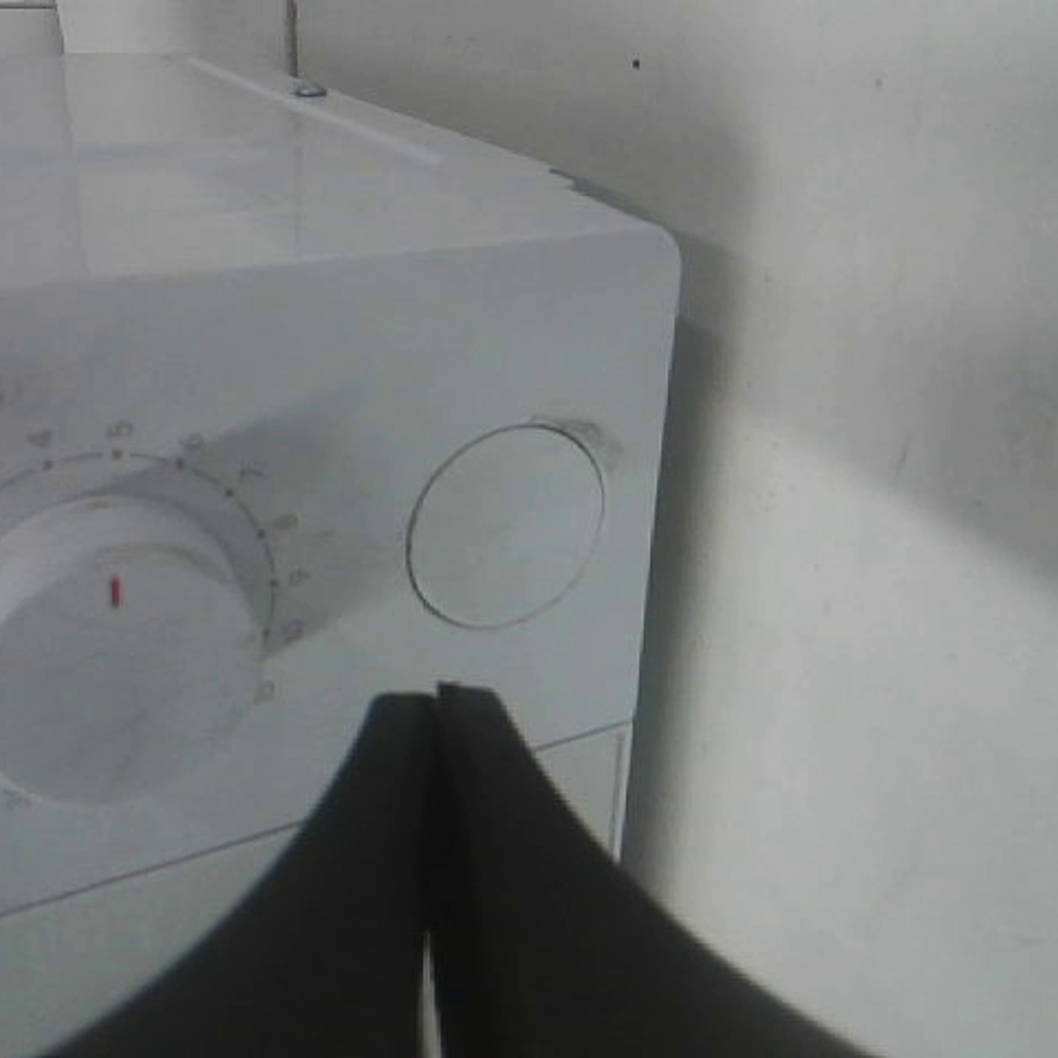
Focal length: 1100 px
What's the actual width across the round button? 3.5 centimeters.
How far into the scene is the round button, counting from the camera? 17.4 centimeters.
